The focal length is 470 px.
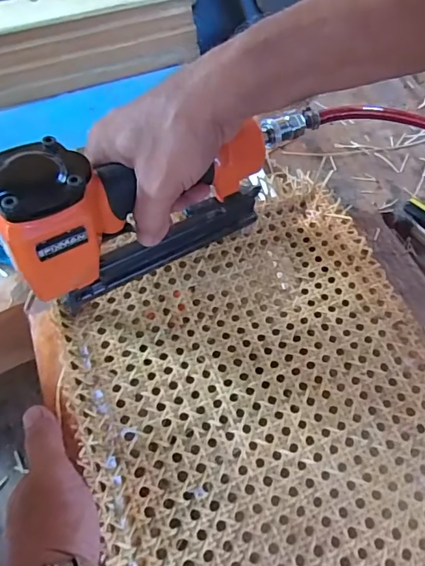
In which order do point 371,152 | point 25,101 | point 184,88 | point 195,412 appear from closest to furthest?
point 184,88 < point 195,412 < point 371,152 < point 25,101

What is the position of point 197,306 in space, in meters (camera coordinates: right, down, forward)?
(-0.013, 0.020, 0.434)

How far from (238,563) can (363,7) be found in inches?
14.40

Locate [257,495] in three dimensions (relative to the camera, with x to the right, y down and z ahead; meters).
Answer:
(0.034, 0.153, 0.353)

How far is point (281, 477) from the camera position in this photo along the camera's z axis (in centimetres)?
36.0

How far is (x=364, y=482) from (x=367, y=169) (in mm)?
450

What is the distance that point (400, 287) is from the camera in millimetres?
470

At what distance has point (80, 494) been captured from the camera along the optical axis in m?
0.32

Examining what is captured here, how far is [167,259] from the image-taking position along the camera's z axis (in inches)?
16.88

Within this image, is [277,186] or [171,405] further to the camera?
[277,186]

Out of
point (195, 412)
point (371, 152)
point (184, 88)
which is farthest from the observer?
point (371, 152)

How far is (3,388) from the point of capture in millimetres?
530

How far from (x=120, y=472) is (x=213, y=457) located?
2.65 inches

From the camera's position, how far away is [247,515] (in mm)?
347

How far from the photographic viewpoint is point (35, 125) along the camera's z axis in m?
1.71

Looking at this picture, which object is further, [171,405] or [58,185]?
[171,405]

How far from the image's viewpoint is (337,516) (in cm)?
34.6

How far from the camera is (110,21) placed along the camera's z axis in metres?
1.60

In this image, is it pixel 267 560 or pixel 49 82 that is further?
pixel 49 82

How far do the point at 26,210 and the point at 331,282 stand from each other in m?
0.28

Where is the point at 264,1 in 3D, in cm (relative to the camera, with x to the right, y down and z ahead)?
(20.4, -111.4, 176.7)

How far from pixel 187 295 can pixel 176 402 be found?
9.7 cm
